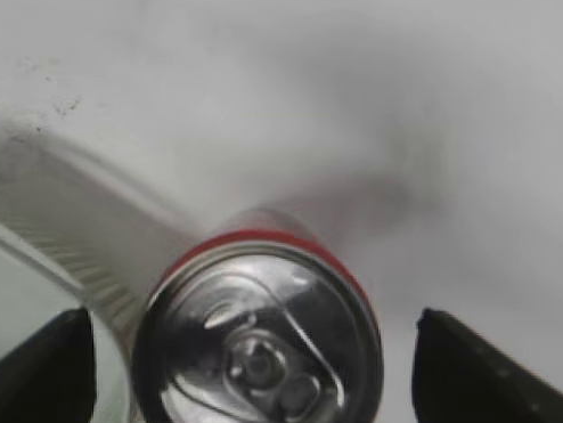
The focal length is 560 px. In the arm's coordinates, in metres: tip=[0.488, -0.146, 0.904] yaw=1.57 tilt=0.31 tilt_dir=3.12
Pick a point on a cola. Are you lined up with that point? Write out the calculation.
Cola: pixel (256, 380)
Going straight down, the gripper lands at: (253, 355)
Error right in the image ≈ 0.000 m
Error up in the image ≈ -0.001 m
Image right, in the arm's axes = (cos(yaw), sin(yaw)) = (cos(1.57), sin(1.57)) = (0.001, 1.000)
Image up, in the arm's axes = (-sin(yaw), cos(yaw)) = (-1.000, 0.001)
Move = error right * image right + error up * image up = 0.000 * (0.001, 1.000) + (-0.001) * (-1.000, 0.001) = (0.001, 0.000) m
Goal = tip + move = (0.488, -0.146) + (0.001, 0.000) = (0.489, -0.146) m
Length of the move = sqrt(0.001^2 + 0.000^2) = 0.001 m
Lined up (within 0.02 m)? 0.001 < 0.02, so yes
